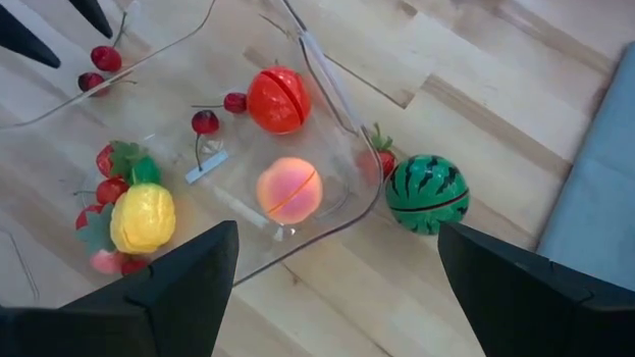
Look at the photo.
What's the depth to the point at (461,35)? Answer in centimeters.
30.7 cm
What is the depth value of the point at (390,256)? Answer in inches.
11.4 in
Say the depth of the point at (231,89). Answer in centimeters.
31.4 cm
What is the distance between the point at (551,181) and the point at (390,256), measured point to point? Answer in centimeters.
15.5 cm
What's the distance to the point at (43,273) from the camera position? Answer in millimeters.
303 mm
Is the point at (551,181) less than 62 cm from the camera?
Yep
